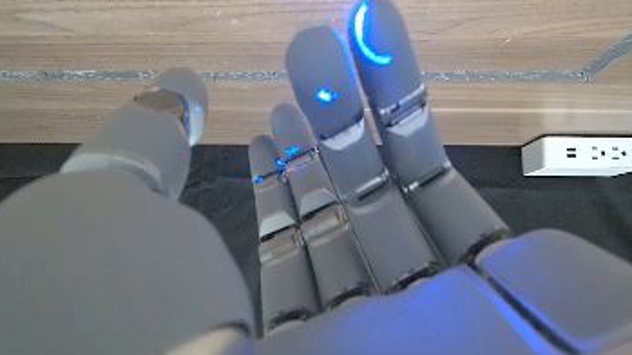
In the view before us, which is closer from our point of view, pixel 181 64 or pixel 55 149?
pixel 181 64

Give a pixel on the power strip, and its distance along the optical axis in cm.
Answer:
(580, 156), 55.8 cm

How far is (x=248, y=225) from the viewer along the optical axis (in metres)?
0.641

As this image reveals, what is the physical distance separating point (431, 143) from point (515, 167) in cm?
58.5

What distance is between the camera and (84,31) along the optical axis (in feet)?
1.082

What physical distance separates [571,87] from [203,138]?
48.2cm

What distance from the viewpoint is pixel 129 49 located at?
35.7 cm

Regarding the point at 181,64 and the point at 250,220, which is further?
the point at 250,220

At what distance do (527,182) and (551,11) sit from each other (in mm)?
400

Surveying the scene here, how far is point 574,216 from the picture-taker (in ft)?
1.977

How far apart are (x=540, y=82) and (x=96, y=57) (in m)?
0.411

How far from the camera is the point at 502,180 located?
0.625m

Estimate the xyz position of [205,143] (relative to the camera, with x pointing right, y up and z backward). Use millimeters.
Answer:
(-172, 46, -658)

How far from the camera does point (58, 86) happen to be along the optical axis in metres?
0.439

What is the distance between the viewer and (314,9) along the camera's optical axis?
0.287m

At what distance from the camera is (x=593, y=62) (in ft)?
1.138

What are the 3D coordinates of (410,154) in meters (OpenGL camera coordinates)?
(0.027, 0.006, -0.115)
